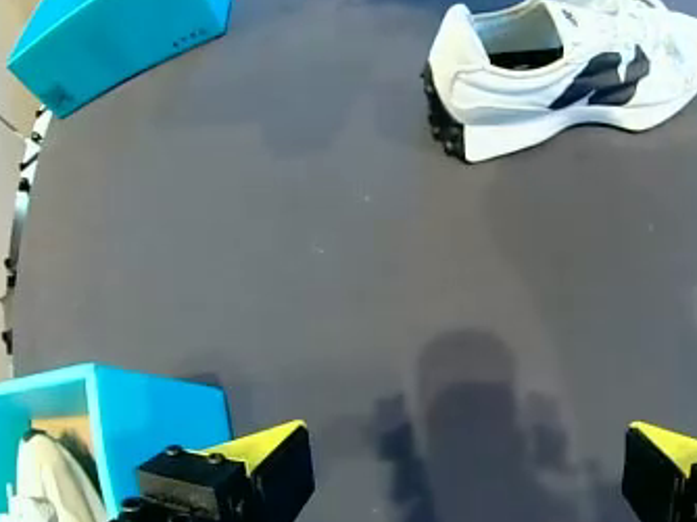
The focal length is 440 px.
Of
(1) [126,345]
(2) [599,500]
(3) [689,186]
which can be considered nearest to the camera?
(2) [599,500]

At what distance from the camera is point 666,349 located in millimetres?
254

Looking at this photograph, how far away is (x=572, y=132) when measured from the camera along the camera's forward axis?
1.081 ft

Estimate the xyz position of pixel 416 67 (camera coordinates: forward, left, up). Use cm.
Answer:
(39.3, -5.7, 18.5)

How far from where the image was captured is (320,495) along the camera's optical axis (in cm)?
29.2

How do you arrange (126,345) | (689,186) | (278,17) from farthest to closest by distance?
(278,17)
(126,345)
(689,186)

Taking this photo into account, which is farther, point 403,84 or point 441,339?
point 403,84

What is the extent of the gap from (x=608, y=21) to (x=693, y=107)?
0.491 feet

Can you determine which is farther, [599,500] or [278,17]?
[278,17]

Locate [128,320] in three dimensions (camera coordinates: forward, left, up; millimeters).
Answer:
(386, 216, -54)

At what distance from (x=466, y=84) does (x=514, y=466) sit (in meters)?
0.267

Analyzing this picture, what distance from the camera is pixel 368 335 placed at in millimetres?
320

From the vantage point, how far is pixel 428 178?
1.143ft

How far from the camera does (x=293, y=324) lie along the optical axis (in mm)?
339

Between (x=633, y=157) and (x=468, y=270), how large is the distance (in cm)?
17.7

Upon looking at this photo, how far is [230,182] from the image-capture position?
1.314 ft

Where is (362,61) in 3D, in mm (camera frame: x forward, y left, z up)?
(412, -5, 198)

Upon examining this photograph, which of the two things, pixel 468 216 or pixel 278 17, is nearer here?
pixel 468 216

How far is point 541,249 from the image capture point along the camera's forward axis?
305 mm

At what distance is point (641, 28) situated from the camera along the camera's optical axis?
0.248 meters

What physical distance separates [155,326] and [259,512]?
332mm

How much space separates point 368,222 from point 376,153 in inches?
2.52
